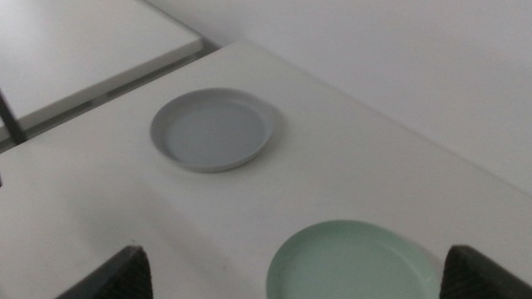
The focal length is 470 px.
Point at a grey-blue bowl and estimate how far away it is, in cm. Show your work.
Pixel: (212, 130)
Endpoints: (150, 130), (280, 130)
Size in the image = 280 - 150 = 130 px
Actual size ≈ 19.3 cm
Distance from the camera = focal length · actual size / size in the image = 470 · 19.3 / 130 = 69.8 cm
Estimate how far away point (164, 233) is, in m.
0.587
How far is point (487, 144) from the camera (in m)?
0.611
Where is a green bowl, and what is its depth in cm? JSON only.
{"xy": [358, 281], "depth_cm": 53.1}
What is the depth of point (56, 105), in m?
0.782
